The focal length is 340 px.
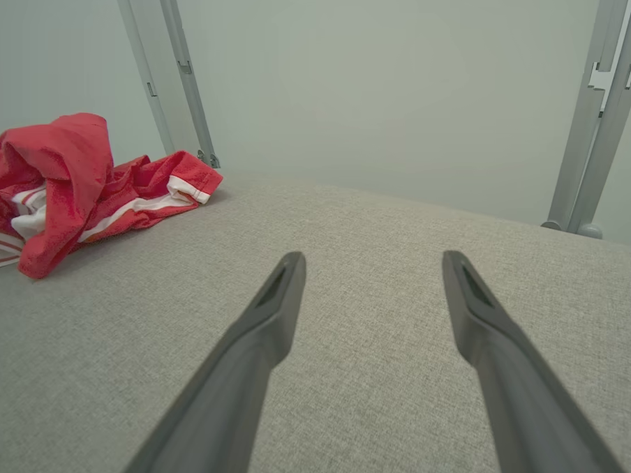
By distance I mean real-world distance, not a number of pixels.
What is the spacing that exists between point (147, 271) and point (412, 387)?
258mm

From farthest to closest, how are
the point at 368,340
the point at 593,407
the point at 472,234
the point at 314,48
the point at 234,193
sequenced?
the point at 314,48 → the point at 234,193 → the point at 472,234 → the point at 368,340 → the point at 593,407

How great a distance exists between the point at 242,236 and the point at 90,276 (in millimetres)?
140

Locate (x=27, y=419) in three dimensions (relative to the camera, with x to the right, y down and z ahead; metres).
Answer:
(-0.173, 0.110, 0.221)

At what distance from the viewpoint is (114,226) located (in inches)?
15.12

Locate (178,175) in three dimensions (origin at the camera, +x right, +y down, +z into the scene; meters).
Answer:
(-0.165, -0.075, 0.440)

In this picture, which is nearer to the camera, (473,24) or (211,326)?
(211,326)

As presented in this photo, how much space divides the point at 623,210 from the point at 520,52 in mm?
299

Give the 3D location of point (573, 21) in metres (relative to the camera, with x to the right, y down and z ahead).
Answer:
(0.350, -0.295, 0.416)

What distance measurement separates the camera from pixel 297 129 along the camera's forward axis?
80.1cm

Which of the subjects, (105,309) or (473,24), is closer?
(105,309)

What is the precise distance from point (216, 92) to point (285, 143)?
0.770 ft

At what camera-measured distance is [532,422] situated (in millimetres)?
57

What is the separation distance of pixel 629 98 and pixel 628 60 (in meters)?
0.052

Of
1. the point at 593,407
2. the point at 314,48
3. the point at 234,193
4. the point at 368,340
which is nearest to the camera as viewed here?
the point at 593,407

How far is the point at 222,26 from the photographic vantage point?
78.5cm

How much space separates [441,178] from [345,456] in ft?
1.877

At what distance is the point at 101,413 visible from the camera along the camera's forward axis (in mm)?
215

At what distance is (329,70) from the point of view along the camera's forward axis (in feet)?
2.229

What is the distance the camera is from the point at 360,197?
0.425 metres

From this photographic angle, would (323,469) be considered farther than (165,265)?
No

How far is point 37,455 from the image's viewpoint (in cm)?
20.0

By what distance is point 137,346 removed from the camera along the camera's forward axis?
256mm
